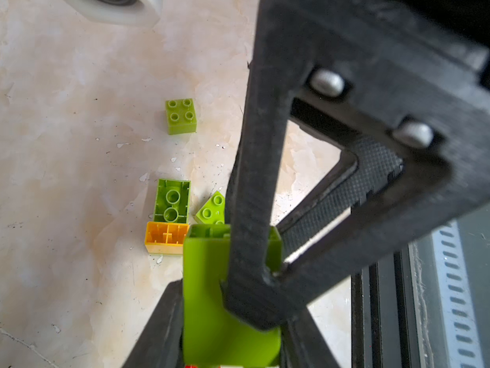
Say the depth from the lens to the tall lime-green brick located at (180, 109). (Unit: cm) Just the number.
29.5
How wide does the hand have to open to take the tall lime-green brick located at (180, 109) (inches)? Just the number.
1.2
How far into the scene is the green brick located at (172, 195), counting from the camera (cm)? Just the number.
25.9
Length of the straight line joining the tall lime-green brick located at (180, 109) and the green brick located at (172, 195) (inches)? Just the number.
3.6
